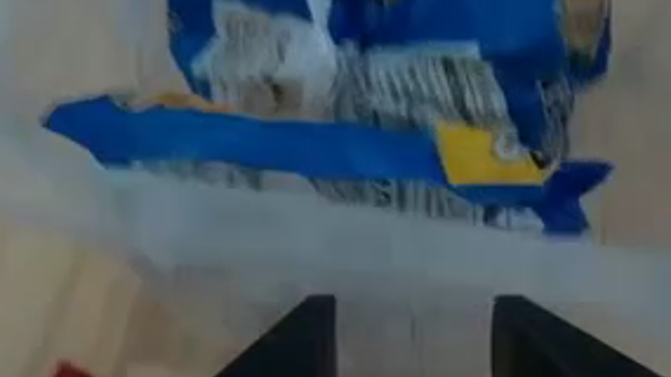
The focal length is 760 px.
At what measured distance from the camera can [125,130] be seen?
0.148 m

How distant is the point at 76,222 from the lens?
134mm

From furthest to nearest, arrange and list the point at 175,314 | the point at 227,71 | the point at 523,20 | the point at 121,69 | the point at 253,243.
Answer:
1. the point at 121,69
2. the point at 175,314
3. the point at 227,71
4. the point at 523,20
5. the point at 253,243

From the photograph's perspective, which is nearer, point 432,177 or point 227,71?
point 432,177

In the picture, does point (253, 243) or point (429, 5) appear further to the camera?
point (429, 5)

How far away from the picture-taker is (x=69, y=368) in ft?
0.782

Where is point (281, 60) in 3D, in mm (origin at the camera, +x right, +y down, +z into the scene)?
(-12, -29, 177)

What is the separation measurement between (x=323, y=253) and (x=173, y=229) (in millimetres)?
26

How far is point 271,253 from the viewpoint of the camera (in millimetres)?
134

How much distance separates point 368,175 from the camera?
0.140 m

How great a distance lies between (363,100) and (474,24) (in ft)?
0.097

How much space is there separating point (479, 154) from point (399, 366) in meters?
0.125

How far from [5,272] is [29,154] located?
0.512 ft

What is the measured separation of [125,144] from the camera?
5.77 inches

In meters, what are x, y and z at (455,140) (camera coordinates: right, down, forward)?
(0.023, -0.009, 0.148)

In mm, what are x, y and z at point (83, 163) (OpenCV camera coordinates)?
(-44, -4, 136)

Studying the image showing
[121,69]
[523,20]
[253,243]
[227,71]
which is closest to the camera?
[253,243]

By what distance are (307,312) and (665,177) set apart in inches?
9.21

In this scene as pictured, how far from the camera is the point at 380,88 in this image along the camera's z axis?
6.54 inches

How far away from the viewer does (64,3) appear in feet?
1.109

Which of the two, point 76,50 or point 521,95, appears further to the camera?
point 76,50

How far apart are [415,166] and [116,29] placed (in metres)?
0.227

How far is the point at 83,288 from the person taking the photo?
0.885 feet
